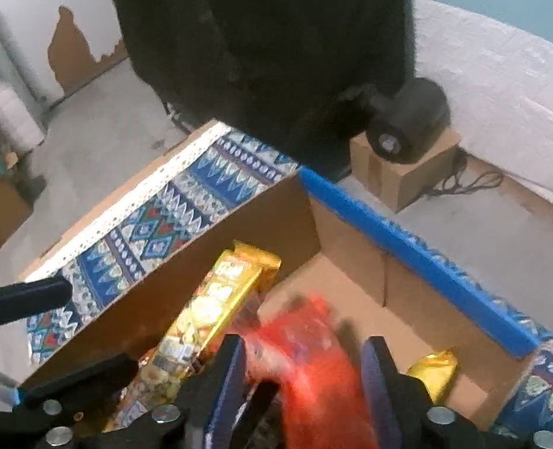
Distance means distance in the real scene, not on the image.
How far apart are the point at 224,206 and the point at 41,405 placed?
1.183 ft

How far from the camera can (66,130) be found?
66.04 inches

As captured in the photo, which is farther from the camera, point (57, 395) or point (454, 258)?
point (454, 258)

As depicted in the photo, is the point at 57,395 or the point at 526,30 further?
the point at 526,30

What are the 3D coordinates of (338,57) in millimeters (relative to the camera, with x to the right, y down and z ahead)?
(121, -346, 685)

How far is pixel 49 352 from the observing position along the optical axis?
0.348 metres

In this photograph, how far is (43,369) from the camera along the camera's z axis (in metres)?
0.226

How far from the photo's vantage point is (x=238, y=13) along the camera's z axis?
51.3cm

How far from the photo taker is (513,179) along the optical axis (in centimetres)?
77.3

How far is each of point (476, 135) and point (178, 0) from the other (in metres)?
0.739

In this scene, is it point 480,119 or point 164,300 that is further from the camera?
point 480,119

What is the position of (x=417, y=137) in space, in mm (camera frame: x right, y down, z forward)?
(303, -196, 739)

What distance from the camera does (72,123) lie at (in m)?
1.708

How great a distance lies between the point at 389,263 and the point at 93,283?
13.99 inches

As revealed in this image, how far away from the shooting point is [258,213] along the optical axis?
0.964 ft

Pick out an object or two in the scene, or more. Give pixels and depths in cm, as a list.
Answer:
- red bag (324,405): 17.6 cm
- gold pack (212,311): 23.0 cm

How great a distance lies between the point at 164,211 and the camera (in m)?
0.469

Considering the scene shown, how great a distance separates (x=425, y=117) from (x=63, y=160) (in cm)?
149.8
